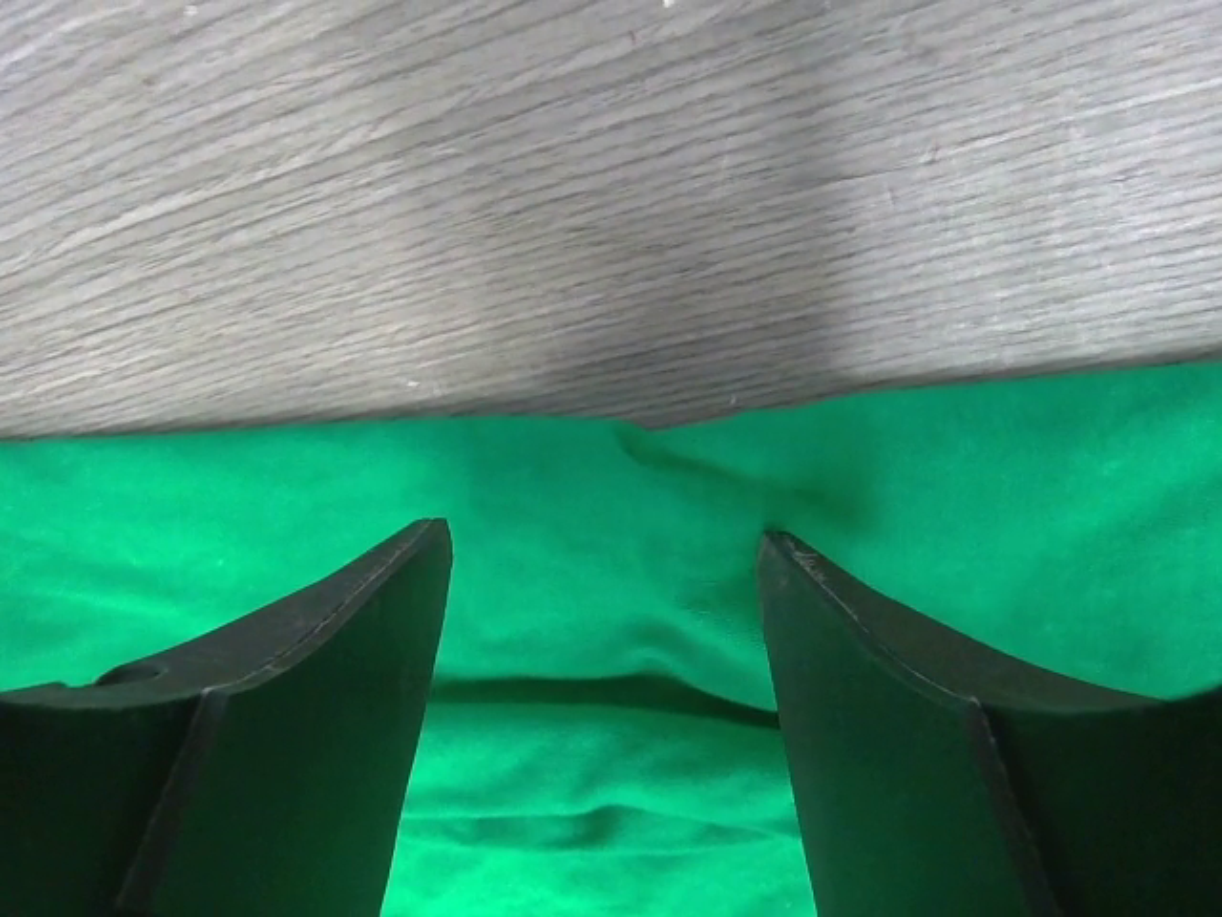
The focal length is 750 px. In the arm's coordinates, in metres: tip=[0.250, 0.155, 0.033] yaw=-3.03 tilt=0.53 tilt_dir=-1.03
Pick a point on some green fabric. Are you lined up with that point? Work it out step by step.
Green fabric: at (600, 774)
Going straight down, the gripper lands at: (617, 514)
Error right in the picture ~ -0.002 m
Error up in the picture ~ -0.070 m
Picture right, in the arm's axes = (cos(yaw), sin(yaw)) = (cos(-3.03), sin(-3.03)) = (-0.994, -0.111)
Picture up, in the arm's axes = (-sin(yaw), cos(yaw)) = (0.111, -0.994)
Move = error right * picture right + error up * picture up = -0.002 * (-0.994, -0.111) + (-0.070) * (0.111, -0.994) = (-0.006, 0.070) m
Target = tip + move = (0.250, 0.155) + (-0.006, 0.070) = (0.244, 0.225) m
Distance to move = sqrt((-0.006)**2 + 0.070**2) = 0.070 m
Lined up (within 0.02 m)? 0.070 >= 0.02, so no
